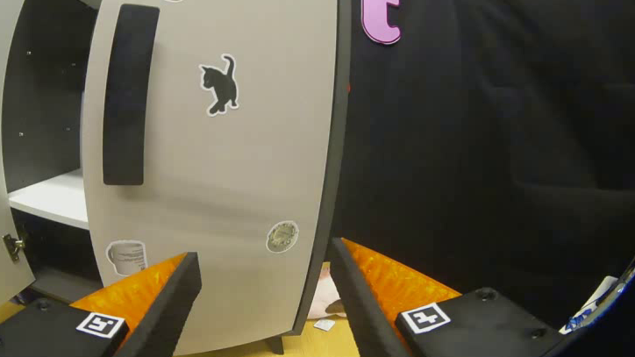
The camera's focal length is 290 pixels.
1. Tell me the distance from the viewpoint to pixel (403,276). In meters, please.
~0.11 m
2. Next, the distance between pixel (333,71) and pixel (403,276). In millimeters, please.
~257 mm
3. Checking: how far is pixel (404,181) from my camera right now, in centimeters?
~95 cm
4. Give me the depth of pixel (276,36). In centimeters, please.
~24 cm
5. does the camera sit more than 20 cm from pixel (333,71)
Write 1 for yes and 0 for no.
1
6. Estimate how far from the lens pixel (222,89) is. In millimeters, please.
~227 mm
